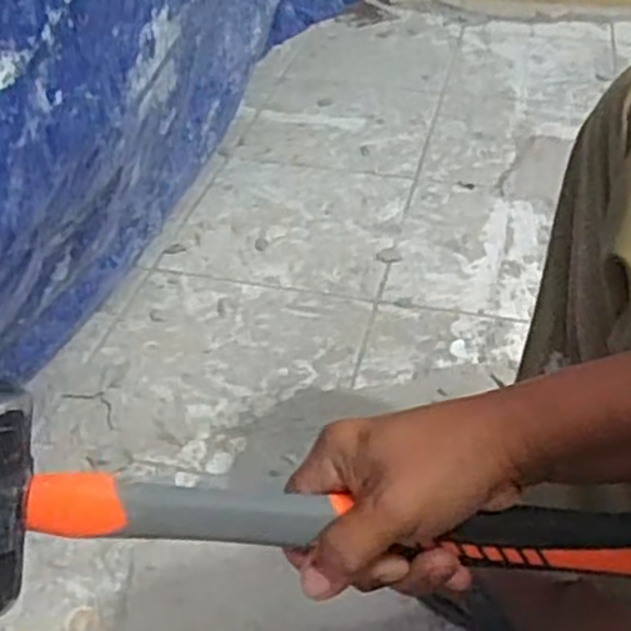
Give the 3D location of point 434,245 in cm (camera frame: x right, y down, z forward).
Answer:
(16.2, -9.6, 111.5)

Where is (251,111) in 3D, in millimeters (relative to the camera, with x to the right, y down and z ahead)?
(-113, -363, 1449)

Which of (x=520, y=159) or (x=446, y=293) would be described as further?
(x=520, y=159)

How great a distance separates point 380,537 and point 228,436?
1.646 feet

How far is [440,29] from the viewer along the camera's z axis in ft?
5.68

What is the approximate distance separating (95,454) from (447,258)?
1.723ft

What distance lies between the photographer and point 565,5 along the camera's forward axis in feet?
5.86

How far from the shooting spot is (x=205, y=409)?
89.1 cm

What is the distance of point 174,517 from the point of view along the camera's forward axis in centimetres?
39.0

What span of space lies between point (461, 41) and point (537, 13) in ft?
0.77

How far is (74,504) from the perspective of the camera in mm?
384

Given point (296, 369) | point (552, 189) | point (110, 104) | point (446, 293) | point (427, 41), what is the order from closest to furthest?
point (110, 104), point (296, 369), point (446, 293), point (552, 189), point (427, 41)

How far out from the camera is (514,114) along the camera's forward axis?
142.4 cm

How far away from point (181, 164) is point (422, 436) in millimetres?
718

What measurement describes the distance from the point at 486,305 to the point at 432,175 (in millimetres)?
316

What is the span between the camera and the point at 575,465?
392 mm

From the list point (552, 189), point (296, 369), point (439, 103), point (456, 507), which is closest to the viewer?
point (456, 507)

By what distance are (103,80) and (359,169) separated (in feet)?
2.45

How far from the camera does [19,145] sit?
49.1cm

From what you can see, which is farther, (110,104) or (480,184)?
(480,184)

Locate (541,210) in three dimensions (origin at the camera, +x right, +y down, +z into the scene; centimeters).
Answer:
(32.6, -15.2, 117.4)

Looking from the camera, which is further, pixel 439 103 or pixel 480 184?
pixel 439 103

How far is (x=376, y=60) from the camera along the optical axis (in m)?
1.61
